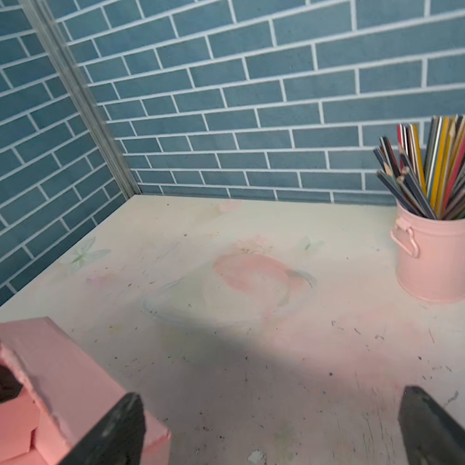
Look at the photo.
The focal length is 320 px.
If this photo were flipped top-to-bottom, on which side of centre would the pink box located at 19,436 be: right or left? left
Suppose a toy car drives from the pink box located at 19,436 straight to the photo's right side. Does it have to cross the middle of the photo? yes
